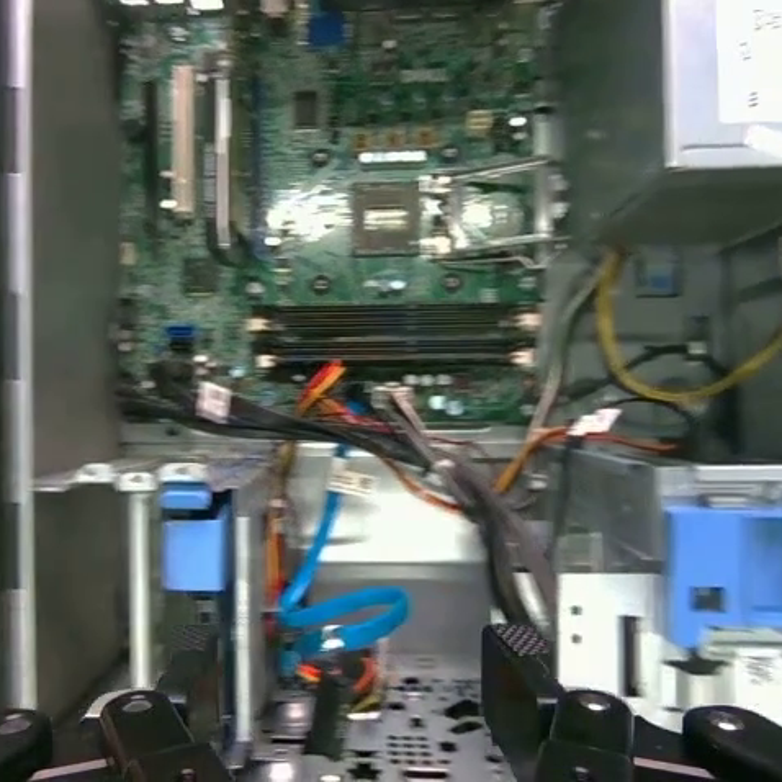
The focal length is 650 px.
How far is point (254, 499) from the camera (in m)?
0.278
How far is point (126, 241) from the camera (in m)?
0.387
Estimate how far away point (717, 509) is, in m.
0.215
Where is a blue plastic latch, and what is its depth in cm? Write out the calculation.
Position in the image: (748, 568)
Endpoints: (751, 507), (751, 627)
Apparent size = 627 - 507 = 120 px
Physical size ≈ 4.0 cm
Distance = focal length * physical size / apparent size = 650 * 4.0 / 120 = 21.7 cm
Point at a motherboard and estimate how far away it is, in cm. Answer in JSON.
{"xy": [337, 177], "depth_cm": 37.9}
